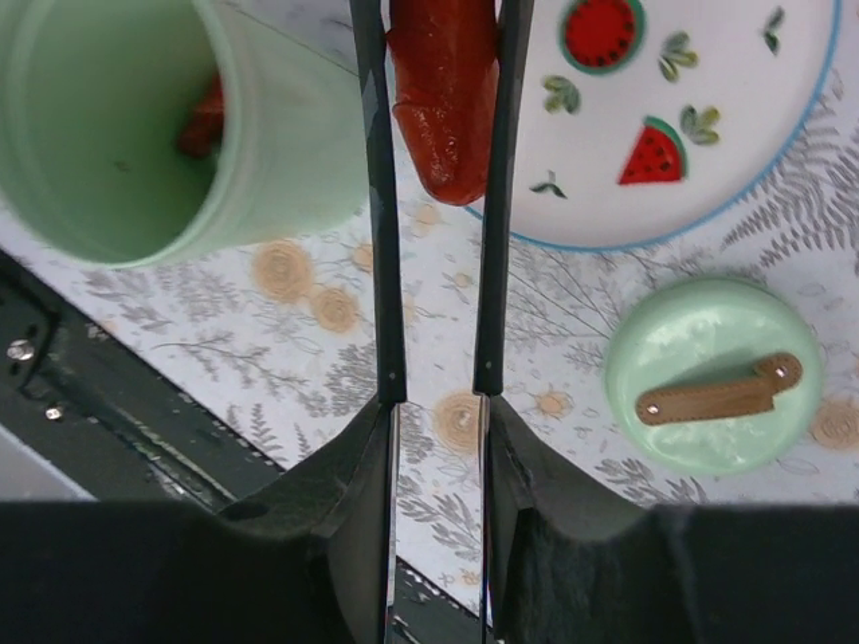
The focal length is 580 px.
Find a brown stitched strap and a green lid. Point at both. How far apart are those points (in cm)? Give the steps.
Brown stitched strap: at (736, 399), depth ≈ 28.3 cm
Green lid: at (712, 325), depth ≈ 29.3 cm
Gap in the image plane ≈ 3.7 cm
Depth gap = 29.3 − 28.3 = 1.0 cm
Straight-line distance = √(gap in the image plane² + depth gap²) = √(3.7² + 1.0²) = 3.8 cm
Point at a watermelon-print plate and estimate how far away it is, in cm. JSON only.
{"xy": [673, 83], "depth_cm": 28.3}
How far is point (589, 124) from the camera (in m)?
0.295
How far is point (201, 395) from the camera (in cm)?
39.2
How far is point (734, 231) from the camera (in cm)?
30.1
